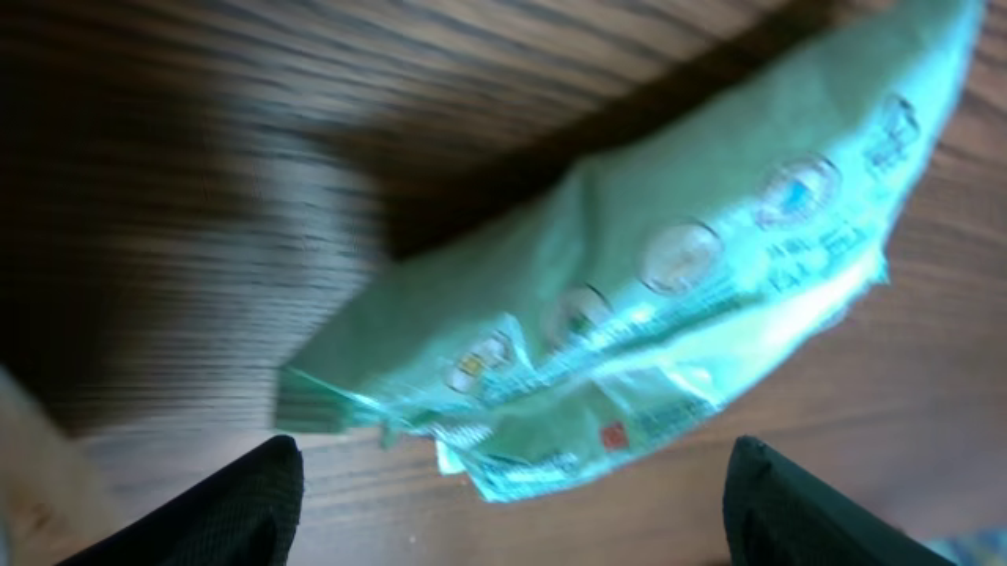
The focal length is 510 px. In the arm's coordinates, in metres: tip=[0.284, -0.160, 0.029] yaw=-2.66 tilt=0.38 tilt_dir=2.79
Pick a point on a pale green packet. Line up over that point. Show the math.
Pale green packet: pixel (546, 346)
Spot straight below the gripper: (493, 441)
Error right in the image ≈ 0.009 m
Error up in the image ≈ 0.026 m
Image right, in the arm's axes = (cos(yaw), sin(yaw)) = (cos(-2.66), sin(-2.66)) = (-0.886, -0.463)
Image up, in the arm's axes = (-sin(yaw), cos(yaw)) = (0.463, -0.886)
Move = error right × image right + error up × image up = 0.009 × (-0.886, -0.463) + 0.026 × (0.463, -0.886) = (0.004, -0.027) m
Goal = tip + move = (0.284, -0.160) + (0.004, -0.027) = (0.288, -0.187) m
Length of the move = √(0.004² + (-0.027)²) = 0.027 m
Lined up before the move (within 0.02 m)? 0.027 ≥ 0.02, so no
